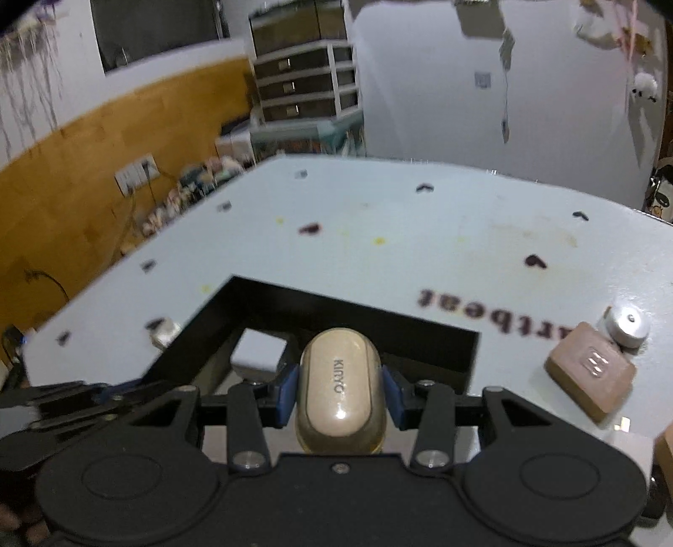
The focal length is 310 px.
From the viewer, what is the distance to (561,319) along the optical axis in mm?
239

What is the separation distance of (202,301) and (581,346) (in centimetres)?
37.9

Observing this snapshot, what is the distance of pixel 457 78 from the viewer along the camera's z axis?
0.81 meters

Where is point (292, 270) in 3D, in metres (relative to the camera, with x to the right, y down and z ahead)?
(-0.058, -0.023, 0.349)

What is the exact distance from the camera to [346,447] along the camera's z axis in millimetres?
106

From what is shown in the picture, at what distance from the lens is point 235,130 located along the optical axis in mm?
1135

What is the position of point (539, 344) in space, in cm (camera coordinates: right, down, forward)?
(16.5, 4.5, 22.6)

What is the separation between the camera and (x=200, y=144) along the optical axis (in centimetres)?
106.1

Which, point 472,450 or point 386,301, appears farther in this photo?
point 386,301

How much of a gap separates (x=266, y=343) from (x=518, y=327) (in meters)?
0.21

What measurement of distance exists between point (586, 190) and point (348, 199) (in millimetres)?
909

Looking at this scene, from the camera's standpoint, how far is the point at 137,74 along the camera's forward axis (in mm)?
722

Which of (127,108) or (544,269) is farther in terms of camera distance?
(127,108)

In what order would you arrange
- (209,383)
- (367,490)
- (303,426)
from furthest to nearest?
(209,383), (303,426), (367,490)

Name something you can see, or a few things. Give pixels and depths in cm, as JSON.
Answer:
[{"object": "beige KINYO case", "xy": [340, 386], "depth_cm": 12.0}, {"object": "white charger", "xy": [258, 349], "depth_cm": 23.2}]

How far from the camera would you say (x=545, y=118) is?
28.99 inches

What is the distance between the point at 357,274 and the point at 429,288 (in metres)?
0.08

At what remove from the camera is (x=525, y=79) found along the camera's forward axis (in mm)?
691
